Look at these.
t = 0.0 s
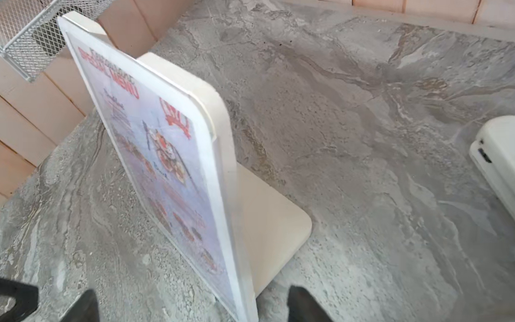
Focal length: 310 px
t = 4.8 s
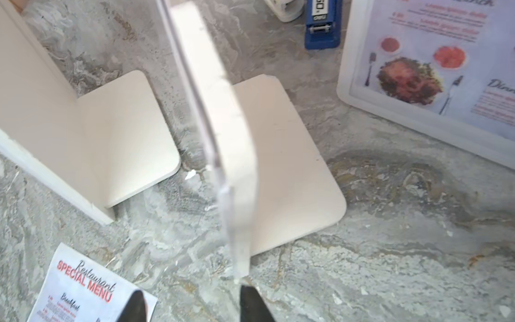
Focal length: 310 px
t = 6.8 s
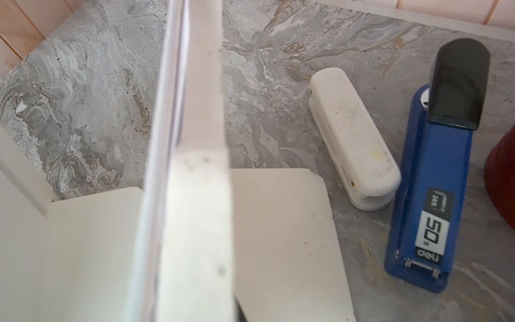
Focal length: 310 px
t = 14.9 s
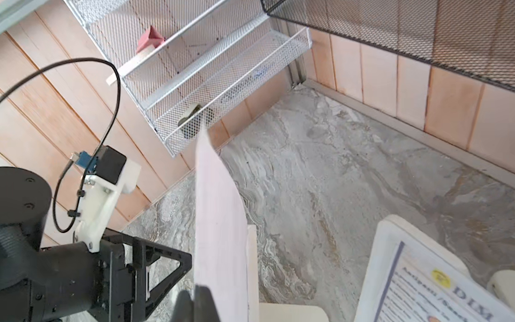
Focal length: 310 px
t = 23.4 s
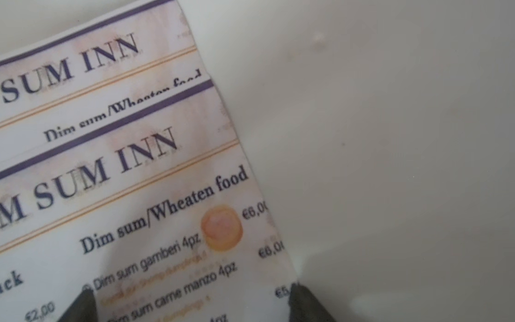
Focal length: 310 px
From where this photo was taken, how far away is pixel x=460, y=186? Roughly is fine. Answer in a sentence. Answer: I'd say 86 millimetres.
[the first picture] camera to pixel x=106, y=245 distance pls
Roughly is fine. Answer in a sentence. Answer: That's 342 millimetres.
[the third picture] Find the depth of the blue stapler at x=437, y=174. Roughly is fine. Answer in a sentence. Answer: That's 213 millimetres.
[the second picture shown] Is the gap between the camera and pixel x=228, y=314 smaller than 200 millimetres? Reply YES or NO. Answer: NO
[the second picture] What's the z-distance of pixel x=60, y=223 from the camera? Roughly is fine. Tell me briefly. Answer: Approximately 340 millimetres.
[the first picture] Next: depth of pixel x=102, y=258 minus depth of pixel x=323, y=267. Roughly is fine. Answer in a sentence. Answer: Pixel x=102, y=258 sits 52 millimetres further back.
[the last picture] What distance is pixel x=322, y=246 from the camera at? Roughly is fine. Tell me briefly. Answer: 103 millimetres from the camera.
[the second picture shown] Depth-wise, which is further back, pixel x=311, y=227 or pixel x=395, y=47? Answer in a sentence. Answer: Pixel x=311, y=227 is further.
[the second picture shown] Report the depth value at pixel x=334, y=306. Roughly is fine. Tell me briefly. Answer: 257 millimetres, roughly.
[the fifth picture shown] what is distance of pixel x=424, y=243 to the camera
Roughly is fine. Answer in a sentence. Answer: The depth is 92 millimetres.
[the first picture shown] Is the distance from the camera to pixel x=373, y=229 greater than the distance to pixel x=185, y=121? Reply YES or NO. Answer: YES
